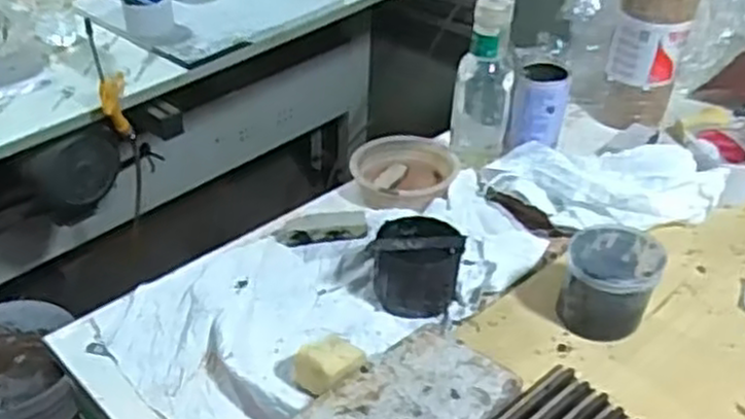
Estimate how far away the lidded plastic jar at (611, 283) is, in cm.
74.7
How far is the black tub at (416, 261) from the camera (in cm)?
80.0
